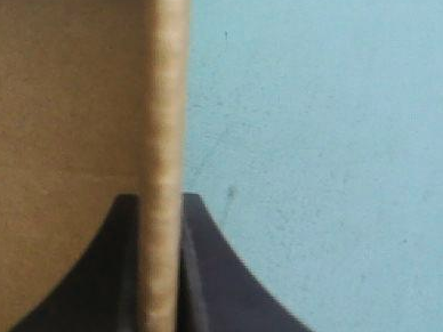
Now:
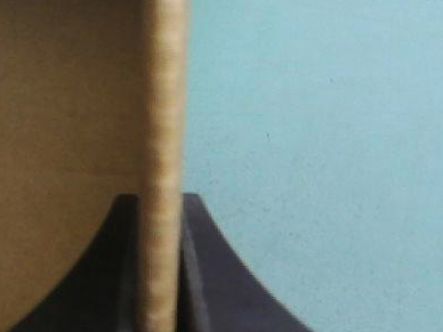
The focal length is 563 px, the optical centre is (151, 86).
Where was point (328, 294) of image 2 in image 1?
[276, 178]
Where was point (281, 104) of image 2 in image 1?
[240, 0]
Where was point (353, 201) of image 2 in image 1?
[306, 91]
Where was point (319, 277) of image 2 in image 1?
[268, 163]
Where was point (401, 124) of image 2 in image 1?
[360, 15]
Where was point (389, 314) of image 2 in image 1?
[335, 194]
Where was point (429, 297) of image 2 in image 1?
[375, 177]
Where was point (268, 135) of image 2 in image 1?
[226, 31]
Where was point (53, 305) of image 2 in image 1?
on the gripper
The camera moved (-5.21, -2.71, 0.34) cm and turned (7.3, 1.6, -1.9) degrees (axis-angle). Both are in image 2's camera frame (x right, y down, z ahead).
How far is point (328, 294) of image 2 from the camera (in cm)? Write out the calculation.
Same point in image 1: (276, 178)
Lens distortion: small
With the camera's turn undone = (276, 178) rotated by (-7.3, -1.6, 1.9) degrees = (259, 257)
Shift in x = 259 - 328 = -69 px
Pixels from centre = 259 - 151 = 108 px
Depth = (focal length * move right - pixels from centre * move ahead) / shift = (563 * (-5.21) - 108 * 0.34) / (-69) = (-2933.23 - 36.72) / (-69) = -2969.95 / (-69) = 43.0 cm
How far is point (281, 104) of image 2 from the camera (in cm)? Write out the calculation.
Same point in image 1: (240, 0)
Lens distortion: small
With the camera's turn undone = (240, 0) rotated by (-7.3, -1.6, 1.9) degrees = (225, 75)
Shift in x = 225 - 281 = -56 px
Pixels from centre = 225 - 151 = 74 px
Depth = (focal length * move right - pixels from centre * move ahead) / shift = (563 * (-5.21) - 74 * 0.34) / (-56) = (-2933.23 - 25.16) / (-56) = -2958.39 / (-56) = 52.8 cm
